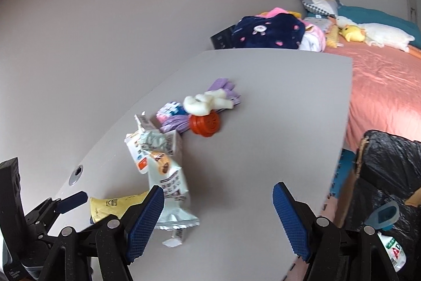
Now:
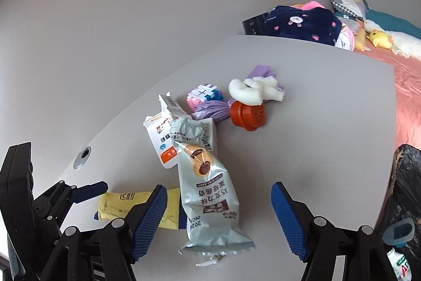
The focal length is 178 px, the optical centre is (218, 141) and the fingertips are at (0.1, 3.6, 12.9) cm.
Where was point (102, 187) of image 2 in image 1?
[82, 196]
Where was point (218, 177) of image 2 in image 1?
[175, 173]
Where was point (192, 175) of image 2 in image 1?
[157, 175]
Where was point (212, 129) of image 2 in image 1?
[176, 138]
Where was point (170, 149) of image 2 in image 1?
[145, 158]
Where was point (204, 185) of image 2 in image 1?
[165, 180]
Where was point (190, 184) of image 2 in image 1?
[156, 181]
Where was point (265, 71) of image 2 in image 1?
[223, 83]
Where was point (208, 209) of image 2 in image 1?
[167, 197]
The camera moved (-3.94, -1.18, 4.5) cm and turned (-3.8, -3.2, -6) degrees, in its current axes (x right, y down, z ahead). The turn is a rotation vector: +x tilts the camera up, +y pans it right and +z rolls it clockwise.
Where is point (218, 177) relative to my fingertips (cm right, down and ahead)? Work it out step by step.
In image 1: (175, 173)
Lens distortion: small
Without the rotation = (175, 173) rotated by (3.8, 3.2, 6) degrees = (183, 157)
Shift in x = 183 − 218 = -35 px
Pixels from centre = 183 − 218 = -35 px
Depth = (focal length × move right − pixels from centre × move ahead) ÷ shift = (178 × (-3.94) − (-35) × 4.5) ÷ (-35) = (-701.32 − (-157.5)) ÷ (-35) = -543.82 ÷ (-35) = 15.5 cm
Right of the camera = (x − centre x) × depth ÷ focal length = (218 − 218) × 15.5 ÷ 178 = 0.0 cm
Down from the camera = (y − centre y) × depth ÷ focal length = (177 − 141) × 15.5 ÷ 178 = 3.1 cm
From the fingertips = (right, down, depth) − fingertips = (0.0, 3.1, 15.5) − (0.1, 3.6, 12.9) = (-0.1, -0.5, 2.6) cm
Would closing now pinch that exact spot? no
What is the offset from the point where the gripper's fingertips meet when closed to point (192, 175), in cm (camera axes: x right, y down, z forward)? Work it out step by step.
In image 1: (157, 175)
Lens distortion: too large to triangulate
Depth by eye ≈ 15.8 cm
Right of the camera = (x − centre x) × depth ÷ focal length = (192 − 218) × 15.8 ÷ 178 = -2.3 cm
Down from the camera = (y − centre y) × depth ÷ focal length = (175 − 141) × 15.8 ÷ 178 = 3.0 cm
From the fingertips = (right, down, depth) − fingertips = (-2.3, 3.0, 15.8) − (0.1, 3.6, 12.9) = (-2.4, -0.6, 2.9) cm
Would closing now pinch that exact spot? no
